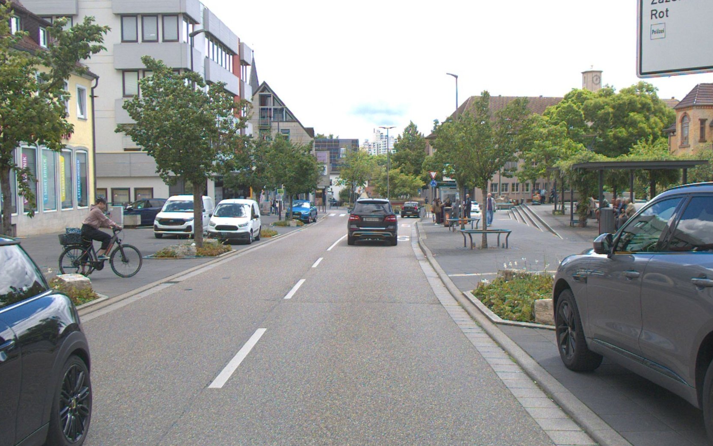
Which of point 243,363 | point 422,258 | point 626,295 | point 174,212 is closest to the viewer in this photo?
point 626,295

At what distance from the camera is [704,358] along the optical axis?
421 centimetres

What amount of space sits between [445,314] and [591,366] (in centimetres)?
392

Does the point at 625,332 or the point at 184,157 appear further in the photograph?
the point at 184,157

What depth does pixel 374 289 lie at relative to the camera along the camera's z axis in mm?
13007

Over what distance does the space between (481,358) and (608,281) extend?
198cm

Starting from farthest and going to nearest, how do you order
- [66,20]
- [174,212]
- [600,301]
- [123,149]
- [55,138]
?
1. [123,149]
2. [174,212]
3. [55,138]
4. [66,20]
5. [600,301]

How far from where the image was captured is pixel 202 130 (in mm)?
20335

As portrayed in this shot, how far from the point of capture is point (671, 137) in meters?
73.5

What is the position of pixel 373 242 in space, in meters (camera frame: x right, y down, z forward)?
(0.69, 0.75, 27.82)

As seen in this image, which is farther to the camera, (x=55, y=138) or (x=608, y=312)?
(x=55, y=138)

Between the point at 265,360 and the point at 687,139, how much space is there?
69.8 metres

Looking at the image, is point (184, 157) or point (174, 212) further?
point (174, 212)

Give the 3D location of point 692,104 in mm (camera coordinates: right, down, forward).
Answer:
(32563, -10945, 66189)

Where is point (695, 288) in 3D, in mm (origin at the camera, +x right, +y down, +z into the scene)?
(2123, 392, 4298)

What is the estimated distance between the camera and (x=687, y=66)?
7.93m

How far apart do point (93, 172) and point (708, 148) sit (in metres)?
57.0

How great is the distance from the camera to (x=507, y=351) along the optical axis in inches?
301

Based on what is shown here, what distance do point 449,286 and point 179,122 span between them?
35.2 ft

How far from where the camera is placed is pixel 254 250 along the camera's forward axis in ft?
79.6

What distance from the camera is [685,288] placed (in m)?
4.40

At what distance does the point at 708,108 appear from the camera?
2614 inches

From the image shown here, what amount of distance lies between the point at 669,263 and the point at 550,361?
7.92 feet
